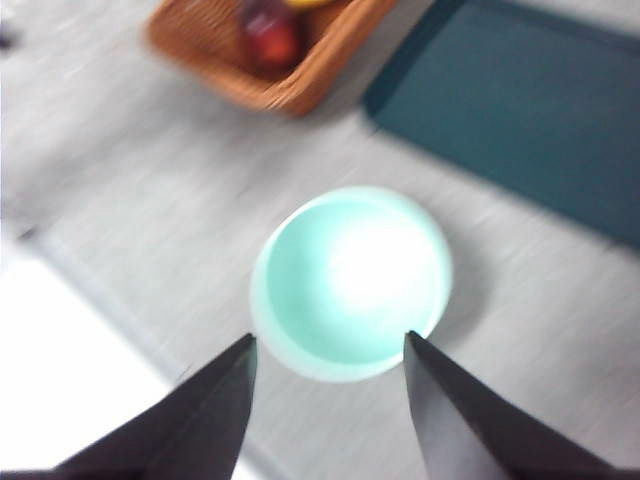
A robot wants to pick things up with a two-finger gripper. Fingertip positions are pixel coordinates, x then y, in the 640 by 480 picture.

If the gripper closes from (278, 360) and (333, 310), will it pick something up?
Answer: Yes

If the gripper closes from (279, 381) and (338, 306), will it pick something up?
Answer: Yes

